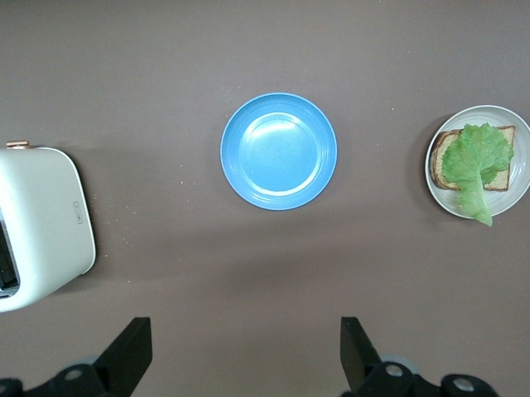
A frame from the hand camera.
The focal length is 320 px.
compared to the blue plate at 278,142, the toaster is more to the left in this shot.
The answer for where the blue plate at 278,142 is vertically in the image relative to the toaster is up.
